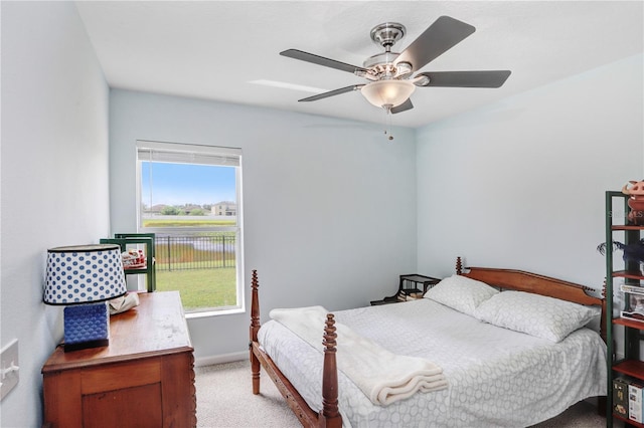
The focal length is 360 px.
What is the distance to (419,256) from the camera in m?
4.54

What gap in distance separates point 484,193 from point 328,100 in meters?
1.84

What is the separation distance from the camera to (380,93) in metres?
1.94

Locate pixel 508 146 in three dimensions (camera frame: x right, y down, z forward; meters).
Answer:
(1.78, -0.65, 3.43)

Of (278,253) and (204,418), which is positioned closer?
(204,418)

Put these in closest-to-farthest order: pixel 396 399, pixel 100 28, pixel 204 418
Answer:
pixel 396 399 < pixel 100 28 < pixel 204 418

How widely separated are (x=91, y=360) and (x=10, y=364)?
11.3 inches

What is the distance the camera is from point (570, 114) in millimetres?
2938

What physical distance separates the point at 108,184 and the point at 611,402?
13.4ft

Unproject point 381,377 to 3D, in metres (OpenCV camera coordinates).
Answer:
(0.31, 0.84, 1.85)

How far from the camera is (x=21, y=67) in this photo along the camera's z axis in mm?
1118

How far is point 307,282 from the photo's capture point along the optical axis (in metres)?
3.91

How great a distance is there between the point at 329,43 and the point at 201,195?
2031 mm

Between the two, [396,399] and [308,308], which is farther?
[308,308]

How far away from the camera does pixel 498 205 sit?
353 centimetres

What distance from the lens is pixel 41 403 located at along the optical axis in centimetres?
125

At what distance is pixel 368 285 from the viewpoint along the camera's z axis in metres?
4.23

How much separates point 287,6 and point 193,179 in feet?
7.02

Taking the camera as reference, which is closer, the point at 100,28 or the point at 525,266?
the point at 100,28

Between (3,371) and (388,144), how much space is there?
4017 millimetres

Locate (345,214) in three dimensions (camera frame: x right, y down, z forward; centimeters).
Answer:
(27, 1, 412)

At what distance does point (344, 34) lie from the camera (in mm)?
2176

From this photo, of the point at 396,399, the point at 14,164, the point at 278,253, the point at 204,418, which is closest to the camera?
the point at 14,164
